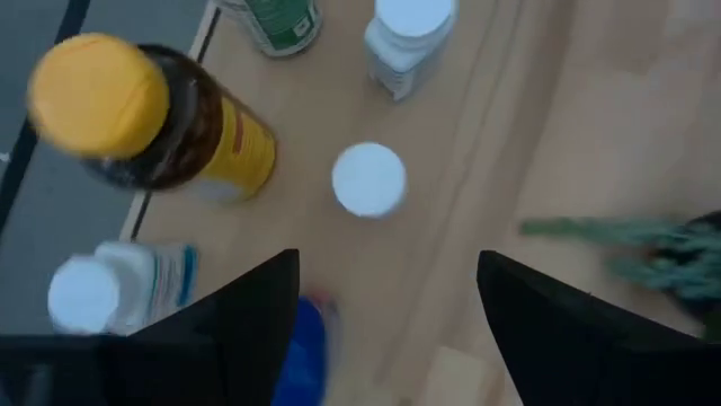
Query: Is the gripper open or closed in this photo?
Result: Open
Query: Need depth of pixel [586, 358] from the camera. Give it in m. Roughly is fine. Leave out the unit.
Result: 0.06
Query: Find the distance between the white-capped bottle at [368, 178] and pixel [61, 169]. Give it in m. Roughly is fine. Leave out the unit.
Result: 1.39
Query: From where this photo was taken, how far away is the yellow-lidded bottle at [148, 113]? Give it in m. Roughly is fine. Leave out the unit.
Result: 0.14
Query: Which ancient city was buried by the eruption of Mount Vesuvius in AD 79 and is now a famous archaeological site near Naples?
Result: Pompeii
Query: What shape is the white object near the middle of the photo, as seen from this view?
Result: Round
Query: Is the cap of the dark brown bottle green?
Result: No, its cap is yellow.
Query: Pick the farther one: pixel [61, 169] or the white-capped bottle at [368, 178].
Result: pixel [61, 169]
